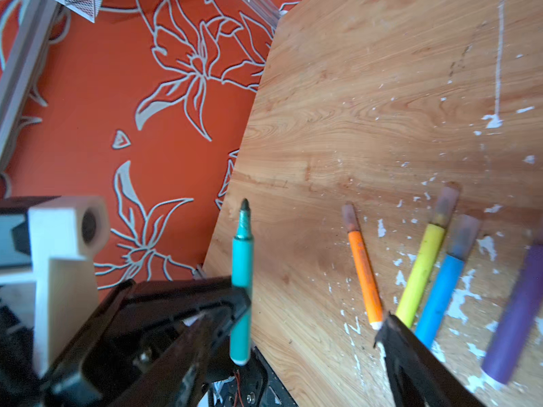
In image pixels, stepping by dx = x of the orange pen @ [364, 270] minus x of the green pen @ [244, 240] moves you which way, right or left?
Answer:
right
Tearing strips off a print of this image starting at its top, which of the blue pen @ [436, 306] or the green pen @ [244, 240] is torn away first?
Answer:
the green pen
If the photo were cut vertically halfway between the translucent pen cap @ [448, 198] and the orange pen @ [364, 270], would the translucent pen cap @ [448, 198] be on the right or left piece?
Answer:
right
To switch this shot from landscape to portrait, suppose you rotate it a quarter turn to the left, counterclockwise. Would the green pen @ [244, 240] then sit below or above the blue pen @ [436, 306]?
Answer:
below
